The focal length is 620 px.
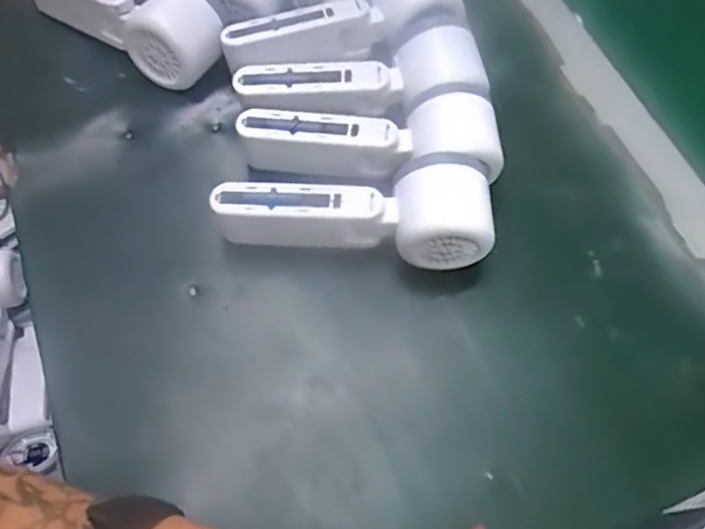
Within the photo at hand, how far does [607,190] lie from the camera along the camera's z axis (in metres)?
0.414

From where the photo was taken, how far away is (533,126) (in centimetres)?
43.4

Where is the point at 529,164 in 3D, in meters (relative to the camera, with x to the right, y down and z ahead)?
(0.120, -0.068, 0.419)

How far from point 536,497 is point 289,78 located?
29.6 cm

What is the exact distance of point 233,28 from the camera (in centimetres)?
41.2

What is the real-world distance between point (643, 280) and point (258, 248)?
24.4cm

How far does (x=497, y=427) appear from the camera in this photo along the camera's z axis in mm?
353

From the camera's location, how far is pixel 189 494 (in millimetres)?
327

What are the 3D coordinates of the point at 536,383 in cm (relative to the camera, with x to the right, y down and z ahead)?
(10.9, 7.0, 36.5)

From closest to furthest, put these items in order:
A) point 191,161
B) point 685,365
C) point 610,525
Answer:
point 610,525, point 685,365, point 191,161

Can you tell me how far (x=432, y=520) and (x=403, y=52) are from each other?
0.288 meters

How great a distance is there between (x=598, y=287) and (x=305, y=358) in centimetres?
19.0

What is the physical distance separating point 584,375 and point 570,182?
131mm

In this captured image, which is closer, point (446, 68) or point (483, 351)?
point (483, 351)

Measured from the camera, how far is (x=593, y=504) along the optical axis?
13.20 inches

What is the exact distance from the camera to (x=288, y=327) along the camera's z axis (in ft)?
1.230

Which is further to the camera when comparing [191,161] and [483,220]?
[191,161]

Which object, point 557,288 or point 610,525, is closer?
point 610,525

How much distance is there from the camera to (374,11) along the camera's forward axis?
1.388 ft

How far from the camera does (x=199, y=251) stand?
384 mm

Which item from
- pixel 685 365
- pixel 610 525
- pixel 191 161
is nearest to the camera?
pixel 610 525

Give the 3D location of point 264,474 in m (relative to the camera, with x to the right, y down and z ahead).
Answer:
(-0.048, 0.114, 0.335)

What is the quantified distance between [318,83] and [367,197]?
0.095m
